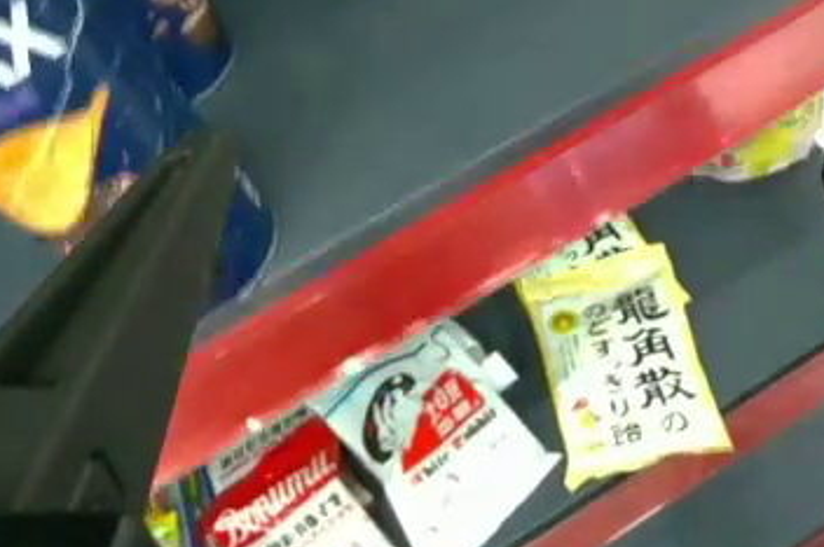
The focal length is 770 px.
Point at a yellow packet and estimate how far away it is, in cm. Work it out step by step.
Pixel: (630, 389)
Endpoints: (597, 266), (648, 463)
Apparent size = √((648 − 597)² + (463 − 266)²) = 203 px
Actual size ≈ 17.8 cm
Distance from the camera = focal length × actual size ÷ apparent size = 770 × 17.8 ÷ 203 = 67.5 cm
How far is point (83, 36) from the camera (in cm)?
20.5
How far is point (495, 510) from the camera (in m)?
0.612
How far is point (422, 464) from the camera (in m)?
0.626
